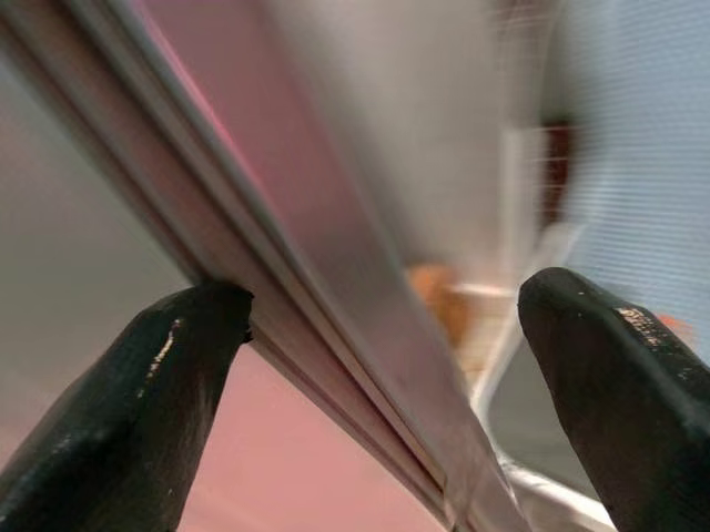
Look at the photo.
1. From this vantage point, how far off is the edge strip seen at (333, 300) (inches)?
about 4.1 in
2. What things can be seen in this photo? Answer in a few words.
Two dark gripper fingers, a diagonal metallic-looking strip, a pinkish panel, a pale blue textured surface, a blurry orange object
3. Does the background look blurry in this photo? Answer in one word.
Yes
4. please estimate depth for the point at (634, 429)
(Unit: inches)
about 2.6 in
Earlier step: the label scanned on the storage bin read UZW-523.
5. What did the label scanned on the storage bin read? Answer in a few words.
It read UZW-523
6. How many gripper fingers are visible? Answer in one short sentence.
There are two gripper fingers visible.
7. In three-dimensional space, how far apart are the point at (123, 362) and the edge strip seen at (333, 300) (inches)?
about 2.0 in
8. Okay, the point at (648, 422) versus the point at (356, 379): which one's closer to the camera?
the point at (648, 422)
